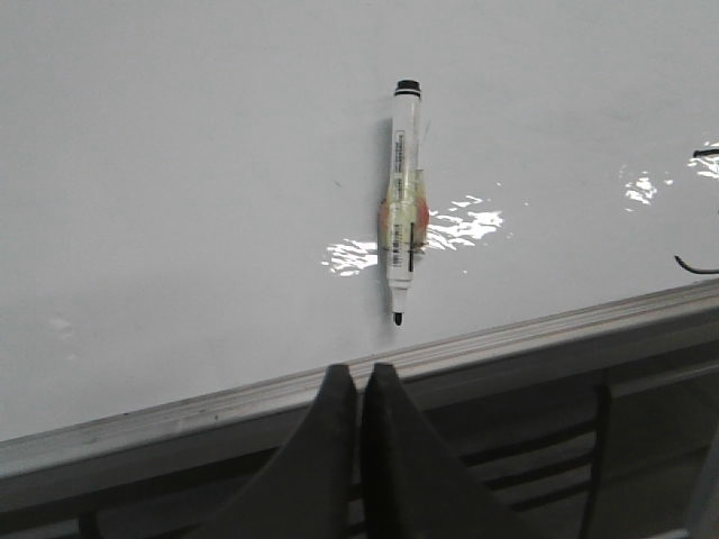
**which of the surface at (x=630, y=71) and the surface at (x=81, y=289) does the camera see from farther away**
The surface at (x=630, y=71).

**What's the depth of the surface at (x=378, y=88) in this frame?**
Approx. 13.1 in.

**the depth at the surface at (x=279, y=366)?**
Approx. 12.5 in.

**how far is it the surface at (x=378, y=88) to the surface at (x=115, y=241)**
Approx. 6.9 in.

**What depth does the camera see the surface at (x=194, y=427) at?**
Approx. 12.1 in.

